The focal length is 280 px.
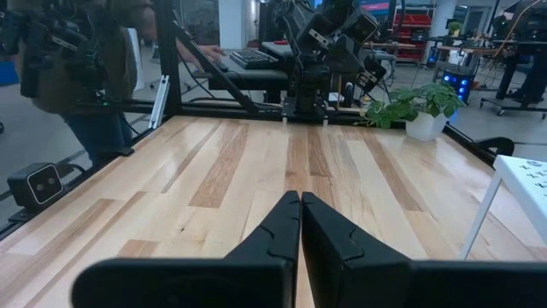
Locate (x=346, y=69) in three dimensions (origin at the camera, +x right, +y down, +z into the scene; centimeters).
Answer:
(12.7, -14.7, 48.0)

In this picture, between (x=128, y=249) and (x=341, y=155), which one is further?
(x=341, y=155)

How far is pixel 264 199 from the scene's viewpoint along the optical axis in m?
0.41

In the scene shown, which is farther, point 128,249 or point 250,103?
point 250,103

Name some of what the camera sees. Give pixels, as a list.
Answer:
- person [53, 84]

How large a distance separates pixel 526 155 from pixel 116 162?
3191mm

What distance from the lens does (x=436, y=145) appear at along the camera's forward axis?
61.9 centimetres

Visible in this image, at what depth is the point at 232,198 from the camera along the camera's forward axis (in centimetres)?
40.7

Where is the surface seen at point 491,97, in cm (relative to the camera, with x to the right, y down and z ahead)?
(315.5, -81.9, 396.9)

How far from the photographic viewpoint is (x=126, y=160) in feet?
1.65

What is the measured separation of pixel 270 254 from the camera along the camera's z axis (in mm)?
60

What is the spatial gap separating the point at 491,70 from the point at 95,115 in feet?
16.66

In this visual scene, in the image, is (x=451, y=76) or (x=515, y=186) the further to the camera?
(x=451, y=76)

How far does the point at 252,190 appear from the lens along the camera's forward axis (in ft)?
1.41

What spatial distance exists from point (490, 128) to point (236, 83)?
10.775 feet

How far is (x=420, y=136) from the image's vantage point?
635 mm

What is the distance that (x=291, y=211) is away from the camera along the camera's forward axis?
8.4cm

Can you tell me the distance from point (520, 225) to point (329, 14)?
0.43 m
